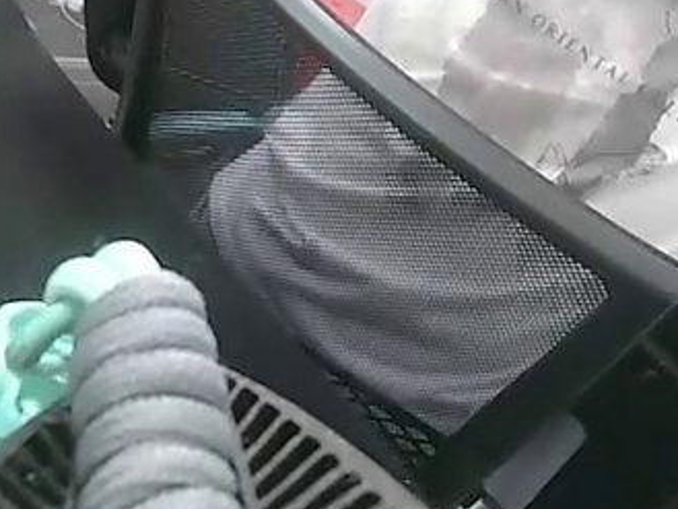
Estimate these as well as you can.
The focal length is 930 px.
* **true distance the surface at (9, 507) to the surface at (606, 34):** 61.2 cm.
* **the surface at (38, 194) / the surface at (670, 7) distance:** 42.4 cm.
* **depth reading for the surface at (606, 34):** 64.3 cm.
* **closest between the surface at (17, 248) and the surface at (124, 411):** The surface at (124, 411).
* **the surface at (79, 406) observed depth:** 11.0 cm.
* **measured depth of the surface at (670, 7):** 63.1 cm.
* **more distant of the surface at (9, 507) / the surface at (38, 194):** The surface at (38, 194).
